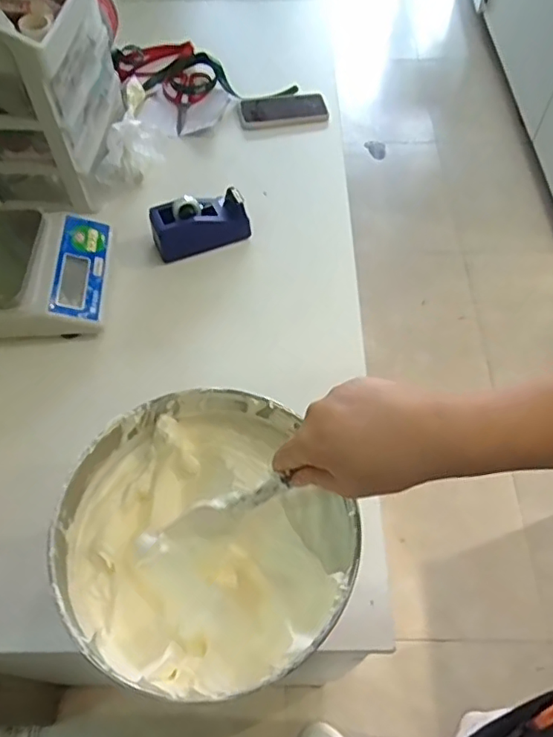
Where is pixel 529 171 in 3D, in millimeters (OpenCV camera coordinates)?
(957, -746, 2114)

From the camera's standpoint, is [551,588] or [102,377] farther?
[551,588]

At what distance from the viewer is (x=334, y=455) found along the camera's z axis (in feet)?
1.222

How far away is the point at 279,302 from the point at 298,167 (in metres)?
0.284

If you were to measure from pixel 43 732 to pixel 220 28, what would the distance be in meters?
1.851

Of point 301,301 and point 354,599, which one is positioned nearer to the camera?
point 354,599

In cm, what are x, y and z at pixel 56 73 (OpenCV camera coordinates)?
(-30.4, -40.6, 77.1)

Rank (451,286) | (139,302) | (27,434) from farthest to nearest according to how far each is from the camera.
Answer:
(451,286) > (139,302) > (27,434)

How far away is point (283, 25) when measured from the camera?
154.1 cm

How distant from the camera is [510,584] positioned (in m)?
1.368

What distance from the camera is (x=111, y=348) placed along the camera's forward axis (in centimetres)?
80.5

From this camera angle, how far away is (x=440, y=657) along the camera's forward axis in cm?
129.4

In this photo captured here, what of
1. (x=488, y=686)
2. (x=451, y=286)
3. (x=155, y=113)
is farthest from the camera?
(x=451, y=286)

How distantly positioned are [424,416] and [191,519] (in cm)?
22.8

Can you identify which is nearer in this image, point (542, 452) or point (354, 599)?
point (542, 452)

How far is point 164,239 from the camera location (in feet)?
2.852

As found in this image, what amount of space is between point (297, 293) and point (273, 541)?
485mm

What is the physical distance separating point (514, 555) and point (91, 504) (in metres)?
1.204

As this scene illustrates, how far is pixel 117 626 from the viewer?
465 millimetres

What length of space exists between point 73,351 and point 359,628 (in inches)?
20.80

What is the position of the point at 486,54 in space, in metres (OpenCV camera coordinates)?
(0.919, -1.374, 2.448)

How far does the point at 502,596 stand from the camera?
1.361 metres

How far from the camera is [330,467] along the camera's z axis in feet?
1.236
